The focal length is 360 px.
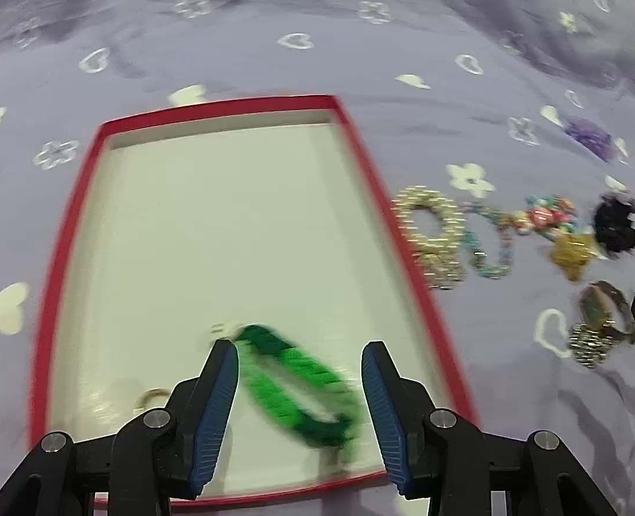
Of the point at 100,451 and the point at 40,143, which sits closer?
the point at 100,451

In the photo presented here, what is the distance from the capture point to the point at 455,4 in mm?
426

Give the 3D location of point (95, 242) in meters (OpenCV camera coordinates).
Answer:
(-0.153, -0.011, 0.216)

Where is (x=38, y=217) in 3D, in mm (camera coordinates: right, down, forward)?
(-212, -31, 215)

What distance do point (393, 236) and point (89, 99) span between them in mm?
330

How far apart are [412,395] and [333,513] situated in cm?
8.3

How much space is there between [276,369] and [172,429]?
10.5 centimetres

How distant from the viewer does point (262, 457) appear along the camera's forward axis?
15.2cm

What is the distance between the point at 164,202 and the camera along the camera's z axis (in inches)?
9.55

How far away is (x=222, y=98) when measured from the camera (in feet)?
1.080

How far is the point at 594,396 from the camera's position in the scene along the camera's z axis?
17.7cm

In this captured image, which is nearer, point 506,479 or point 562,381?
point 506,479

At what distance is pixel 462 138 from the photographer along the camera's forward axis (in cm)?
32.3

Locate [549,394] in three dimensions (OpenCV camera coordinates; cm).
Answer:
(14.3, 8.3, 17.7)

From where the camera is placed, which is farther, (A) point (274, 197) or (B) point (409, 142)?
(B) point (409, 142)

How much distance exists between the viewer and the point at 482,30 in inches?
17.53

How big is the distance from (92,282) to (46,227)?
7.0 centimetres

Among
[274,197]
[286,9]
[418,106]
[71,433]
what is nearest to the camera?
[71,433]

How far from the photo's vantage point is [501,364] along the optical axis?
0.191 m

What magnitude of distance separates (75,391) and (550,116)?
0.610m

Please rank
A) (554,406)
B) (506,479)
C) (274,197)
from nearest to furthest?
1. (506,479)
2. (554,406)
3. (274,197)

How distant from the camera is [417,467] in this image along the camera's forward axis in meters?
0.067

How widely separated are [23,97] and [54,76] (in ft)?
0.149
